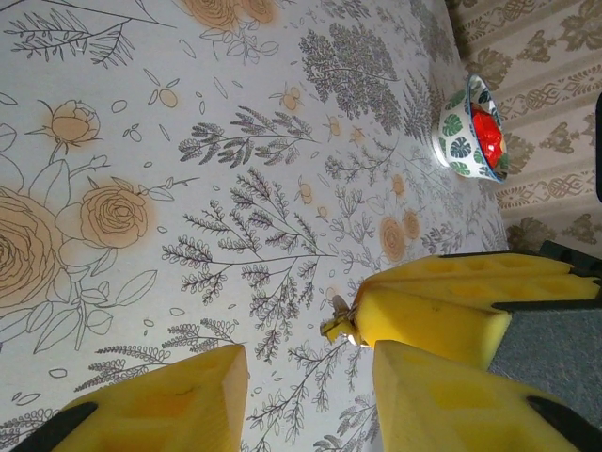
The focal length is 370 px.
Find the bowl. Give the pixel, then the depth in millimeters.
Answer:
(475, 128), 357 millimeters

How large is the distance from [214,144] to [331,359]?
14.6cm

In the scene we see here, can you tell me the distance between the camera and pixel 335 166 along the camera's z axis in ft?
0.884

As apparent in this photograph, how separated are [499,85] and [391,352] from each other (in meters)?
0.640

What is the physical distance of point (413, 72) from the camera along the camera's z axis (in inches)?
16.33

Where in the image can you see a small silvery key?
(339, 325)

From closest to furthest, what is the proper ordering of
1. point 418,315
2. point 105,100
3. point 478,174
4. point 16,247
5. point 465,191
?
point 418,315 < point 16,247 < point 105,100 < point 478,174 < point 465,191

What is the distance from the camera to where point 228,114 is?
20.4 cm

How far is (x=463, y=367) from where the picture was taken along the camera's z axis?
0.074 metres

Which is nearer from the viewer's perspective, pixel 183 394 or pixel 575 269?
pixel 183 394

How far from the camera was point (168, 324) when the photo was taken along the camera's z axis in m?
0.158

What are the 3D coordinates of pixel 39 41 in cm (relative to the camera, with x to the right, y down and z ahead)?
(-10.3, -7.2, 14.1)

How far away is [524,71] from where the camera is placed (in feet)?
1.844

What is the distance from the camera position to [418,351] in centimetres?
8.3

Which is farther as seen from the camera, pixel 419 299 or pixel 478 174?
pixel 478 174

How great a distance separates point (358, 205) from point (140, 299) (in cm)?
17.7

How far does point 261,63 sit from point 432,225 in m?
0.236

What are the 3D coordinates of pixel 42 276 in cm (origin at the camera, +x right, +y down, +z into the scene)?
(-9.2, 1.8, 12.8)

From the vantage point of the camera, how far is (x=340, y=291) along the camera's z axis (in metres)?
0.247
